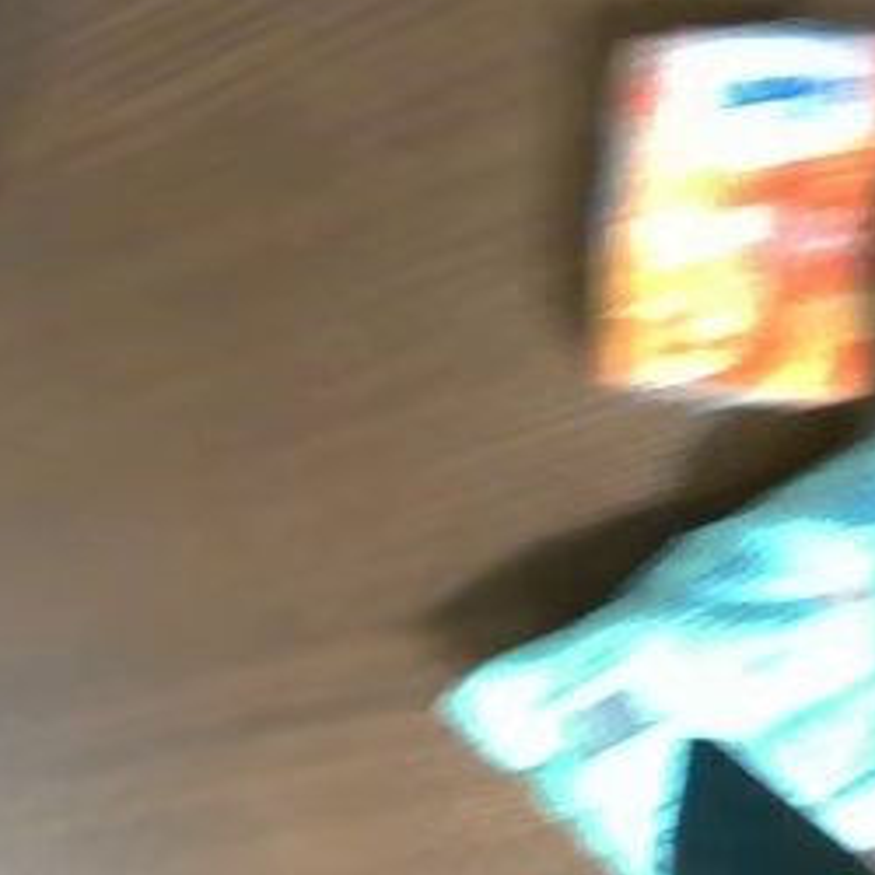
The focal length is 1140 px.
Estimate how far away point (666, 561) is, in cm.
25.9
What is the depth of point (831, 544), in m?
0.24
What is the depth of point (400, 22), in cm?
27.7
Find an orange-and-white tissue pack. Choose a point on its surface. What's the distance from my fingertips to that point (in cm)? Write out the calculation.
Where the fingertips would meet: pixel (281, 802), depth: about 9.5 cm
Orange-and-white tissue pack: pixel (771, 113), depth: about 23.4 cm
Forward = object depth - fingertip depth = 23.4 - 9.5 = 13.9 cm
Right of the fingertips: about 10.1 cm
Down from the fingertips: about -9.1 cm
Total distance = sqrt(forward^2 + right^2 + down^2) = sqrt(13.9^2 + 10.1^2 + (-9.1)^2) = 19.4 cm
